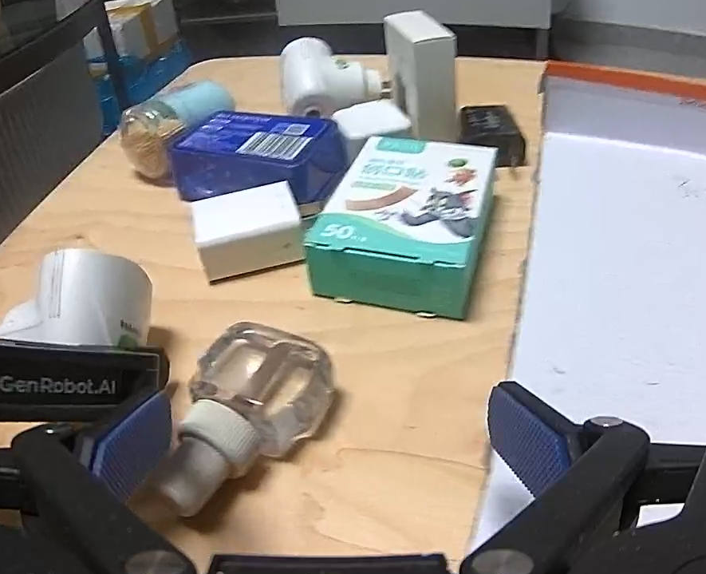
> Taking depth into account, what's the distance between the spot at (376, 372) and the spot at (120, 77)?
About 0.712 m apart.
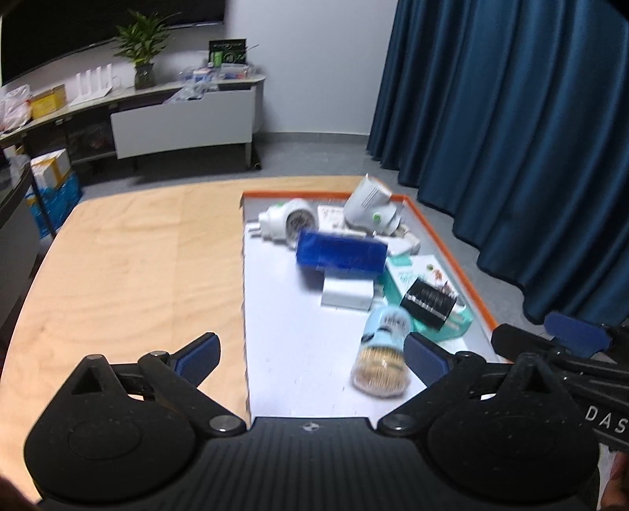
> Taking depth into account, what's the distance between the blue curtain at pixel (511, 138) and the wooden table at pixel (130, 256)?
About 1.114 m apart.
